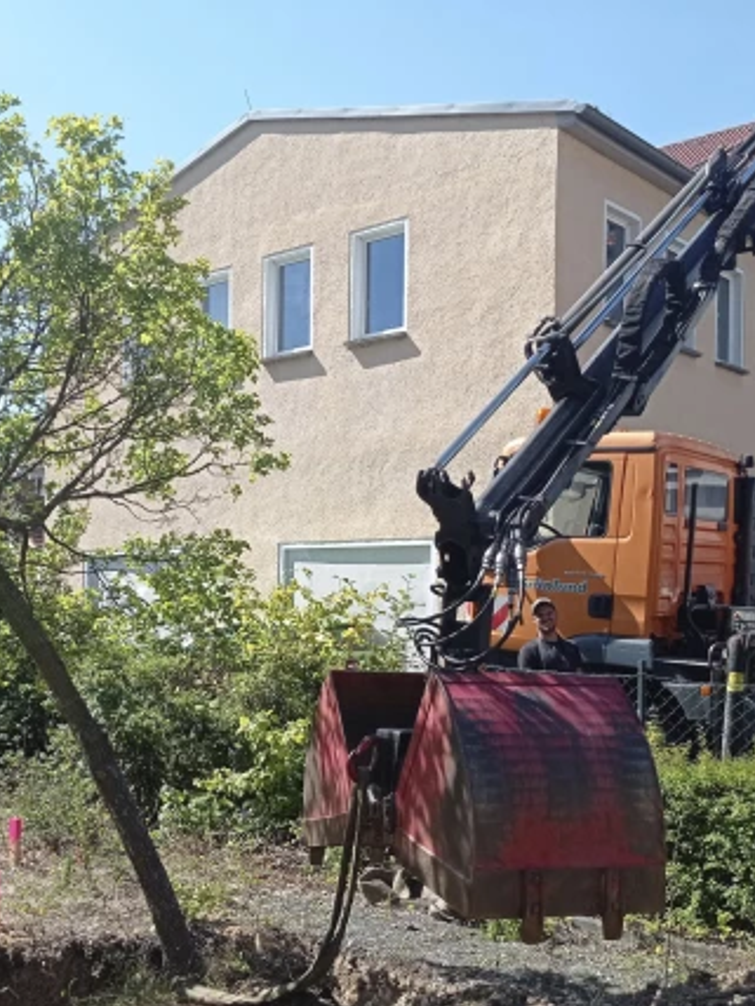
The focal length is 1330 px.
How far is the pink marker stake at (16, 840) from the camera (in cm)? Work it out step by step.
Edge pixels: (16, 816), (14, 864)
Physical span ≈ 30.6 cm
Apparent span = √((16 − 14)² + (864 − 816)²) = 48 px
Depth = focal length × physical span ÷ apparent span = 1330 × 30.6 ÷ 48 = 847.9 cm
